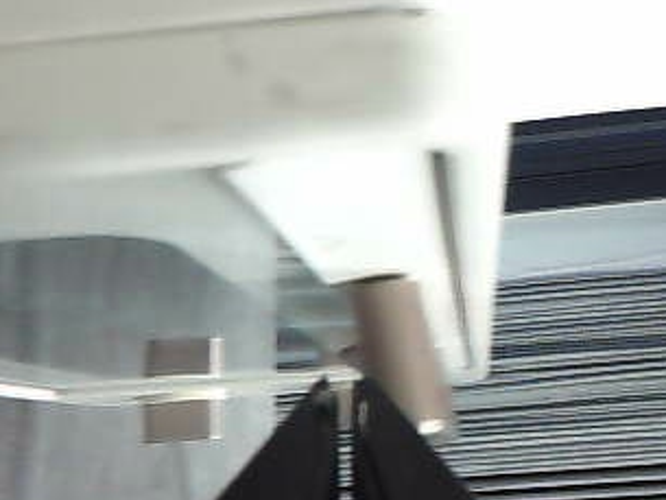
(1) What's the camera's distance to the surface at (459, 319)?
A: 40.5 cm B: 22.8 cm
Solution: B
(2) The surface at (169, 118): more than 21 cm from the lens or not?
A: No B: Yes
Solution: A
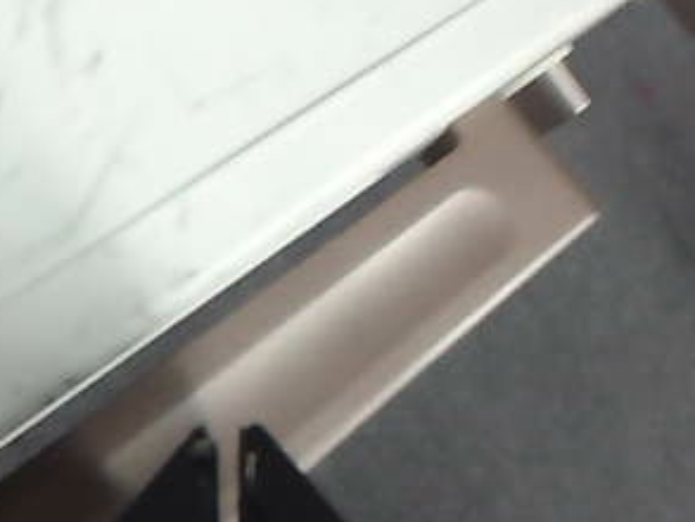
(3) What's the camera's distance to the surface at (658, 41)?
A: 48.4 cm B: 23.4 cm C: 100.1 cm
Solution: A
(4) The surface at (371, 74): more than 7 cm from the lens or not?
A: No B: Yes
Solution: B
